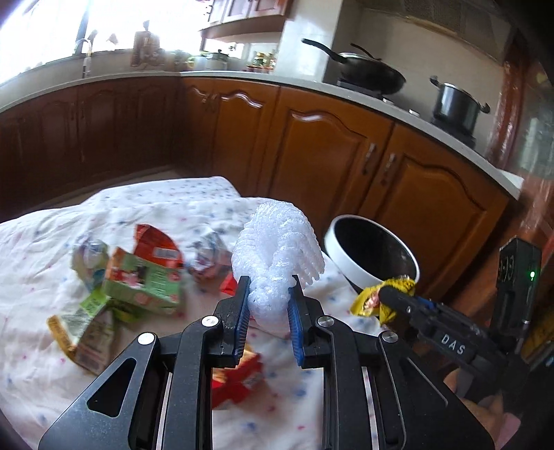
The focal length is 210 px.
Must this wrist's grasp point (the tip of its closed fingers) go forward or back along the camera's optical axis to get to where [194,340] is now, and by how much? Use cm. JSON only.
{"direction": "back", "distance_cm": 6.7}

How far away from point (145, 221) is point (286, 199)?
0.645m

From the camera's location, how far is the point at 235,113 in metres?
0.907

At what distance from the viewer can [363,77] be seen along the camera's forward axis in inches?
25.45

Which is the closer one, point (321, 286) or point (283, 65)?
point (321, 286)

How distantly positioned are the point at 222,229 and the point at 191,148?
110.4 cm

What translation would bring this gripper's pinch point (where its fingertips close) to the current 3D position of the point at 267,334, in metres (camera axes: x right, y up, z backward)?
(0.002, -0.085, -0.088)

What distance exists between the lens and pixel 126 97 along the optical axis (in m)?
0.938

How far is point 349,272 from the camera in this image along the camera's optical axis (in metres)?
0.302

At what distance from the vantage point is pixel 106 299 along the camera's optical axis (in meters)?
0.173

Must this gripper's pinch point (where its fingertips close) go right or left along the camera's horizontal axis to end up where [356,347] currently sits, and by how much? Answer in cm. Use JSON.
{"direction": "right", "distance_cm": 3.1}

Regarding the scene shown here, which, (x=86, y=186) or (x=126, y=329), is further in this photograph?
(x=86, y=186)

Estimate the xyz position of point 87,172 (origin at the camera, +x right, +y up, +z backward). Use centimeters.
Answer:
(-116.4, 35.5, -98.8)

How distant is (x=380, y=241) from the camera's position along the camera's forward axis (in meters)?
0.429

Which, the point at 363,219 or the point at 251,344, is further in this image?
the point at 363,219

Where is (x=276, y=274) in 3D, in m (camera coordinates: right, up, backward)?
(0.005, -0.024, -0.106)

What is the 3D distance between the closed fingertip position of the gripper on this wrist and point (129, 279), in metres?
0.143

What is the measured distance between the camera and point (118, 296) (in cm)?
17.0

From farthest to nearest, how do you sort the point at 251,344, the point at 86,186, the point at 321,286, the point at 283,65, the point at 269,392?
1. the point at 86,186
2. the point at 283,65
3. the point at 321,286
4. the point at 251,344
5. the point at 269,392

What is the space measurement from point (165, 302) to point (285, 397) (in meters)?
0.154

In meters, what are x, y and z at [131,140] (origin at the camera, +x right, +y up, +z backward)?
(-0.906, 0.579, -1.136)

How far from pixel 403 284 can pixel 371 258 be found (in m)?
0.288

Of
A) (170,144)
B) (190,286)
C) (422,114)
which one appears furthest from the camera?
(170,144)

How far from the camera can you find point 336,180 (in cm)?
70.3

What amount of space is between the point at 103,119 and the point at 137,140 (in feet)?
1.013

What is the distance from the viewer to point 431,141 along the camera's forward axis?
1.449 ft

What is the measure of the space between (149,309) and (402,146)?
2.300 feet
